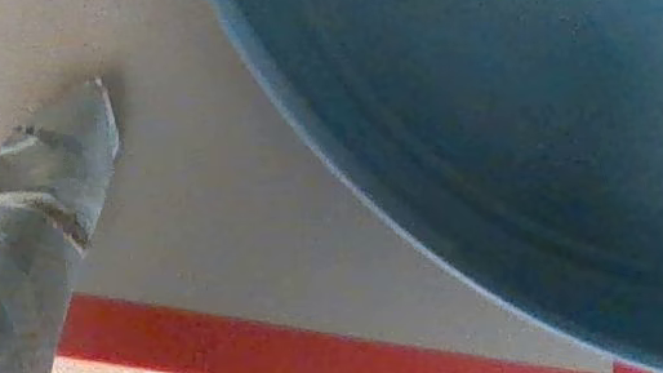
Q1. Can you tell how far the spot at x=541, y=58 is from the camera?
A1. 13.9 centimetres

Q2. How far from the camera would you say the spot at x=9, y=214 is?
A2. 9.7 centimetres

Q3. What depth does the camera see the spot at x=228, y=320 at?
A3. 12.2 centimetres

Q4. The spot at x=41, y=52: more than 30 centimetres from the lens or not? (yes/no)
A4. No

